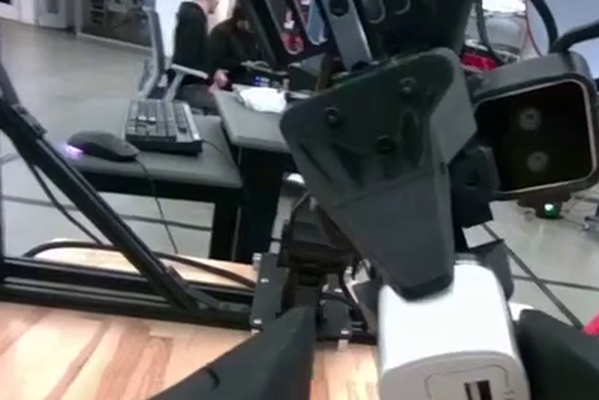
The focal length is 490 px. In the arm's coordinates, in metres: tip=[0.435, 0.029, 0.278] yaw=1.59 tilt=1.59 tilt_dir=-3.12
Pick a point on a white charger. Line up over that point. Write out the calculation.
White charger: at (447, 354)
Spot straight below the gripper: (418, 327)
Offset right in the picture ≈ 0.004 m
Offset up in the picture ≈ -0.015 m
Picture right, in the arm's axes = (cos(yaw), sin(yaw)) = (cos(1.59), sin(1.59)) = (-0.019, 1.000)
Picture up, in the arm's axes = (-sin(yaw), cos(yaw)) = (-1.000, -0.019)
Move = offset right × picture right + offset up × picture up = 0.004 × (-0.019, 1.000) + (-0.015) × (-1.000, -0.019) = (0.015, 0.004) m
New position = tip + move = (0.435, 0.029) + (0.015, 0.004) = (0.450, 0.033) m
Length of the move = √(0.015² + 0.004²) = 0.016 m
Already lined up (within 0.02 m)? 0.016 < 0.02, so yes
